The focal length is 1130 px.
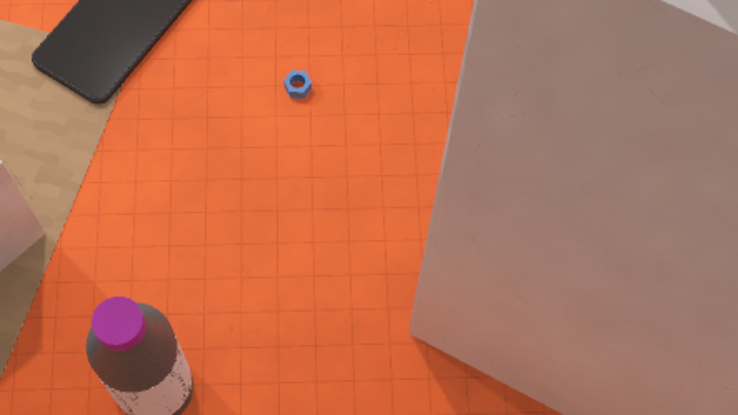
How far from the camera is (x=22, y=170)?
0.869 metres

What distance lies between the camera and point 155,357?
69.3 centimetres

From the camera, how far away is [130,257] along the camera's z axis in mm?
844

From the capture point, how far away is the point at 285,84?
89.6 cm
